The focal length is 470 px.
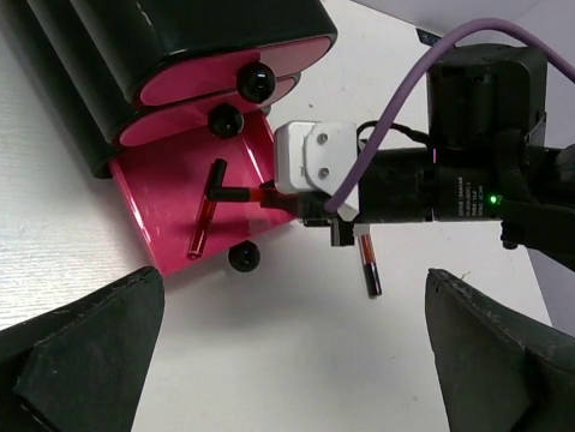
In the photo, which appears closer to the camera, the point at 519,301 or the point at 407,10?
the point at 519,301

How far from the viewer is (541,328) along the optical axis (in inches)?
3.61

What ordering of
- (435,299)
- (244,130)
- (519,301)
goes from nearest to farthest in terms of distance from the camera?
(435,299) < (244,130) < (519,301)

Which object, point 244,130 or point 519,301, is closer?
point 244,130

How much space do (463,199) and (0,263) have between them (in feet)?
1.135

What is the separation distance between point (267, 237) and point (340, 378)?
166 millimetres

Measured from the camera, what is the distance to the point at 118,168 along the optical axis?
395 mm

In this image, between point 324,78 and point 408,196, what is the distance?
358 millimetres

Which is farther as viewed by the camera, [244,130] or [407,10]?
[407,10]

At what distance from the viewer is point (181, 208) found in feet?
1.478

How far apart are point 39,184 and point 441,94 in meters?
0.326

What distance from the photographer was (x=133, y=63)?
11.70 inches

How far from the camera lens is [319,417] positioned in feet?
1.494

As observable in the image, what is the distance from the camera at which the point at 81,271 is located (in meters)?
0.393

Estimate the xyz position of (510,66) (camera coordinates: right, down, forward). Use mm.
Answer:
(130, -87, 269)

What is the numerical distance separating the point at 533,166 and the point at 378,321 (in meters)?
0.290

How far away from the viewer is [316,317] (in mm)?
496

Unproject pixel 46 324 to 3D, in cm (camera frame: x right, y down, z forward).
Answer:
(-4.9, 2.2, 9.6)

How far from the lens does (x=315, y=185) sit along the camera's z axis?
0.271 m

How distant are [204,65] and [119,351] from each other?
0.242 meters

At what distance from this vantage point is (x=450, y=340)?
11.8cm

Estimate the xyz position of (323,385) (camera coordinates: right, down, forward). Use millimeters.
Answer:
(37, 171, 470)

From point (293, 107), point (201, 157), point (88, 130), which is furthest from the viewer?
point (293, 107)
